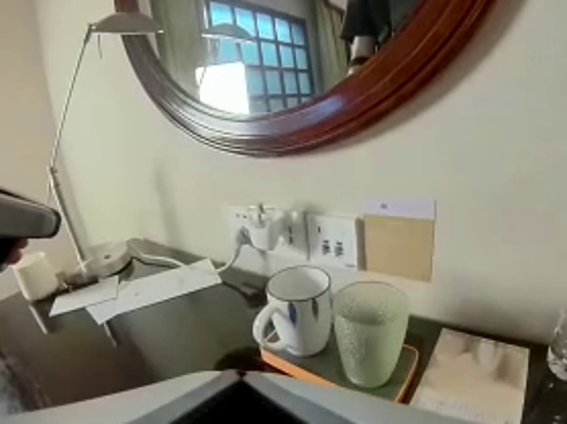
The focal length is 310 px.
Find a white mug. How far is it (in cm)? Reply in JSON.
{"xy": [296, 310], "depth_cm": 32.7}
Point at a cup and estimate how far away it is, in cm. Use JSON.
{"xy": [370, 310], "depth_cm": 32.0}
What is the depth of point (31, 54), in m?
1.08
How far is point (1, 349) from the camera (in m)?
0.46
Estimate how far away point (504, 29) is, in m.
0.24
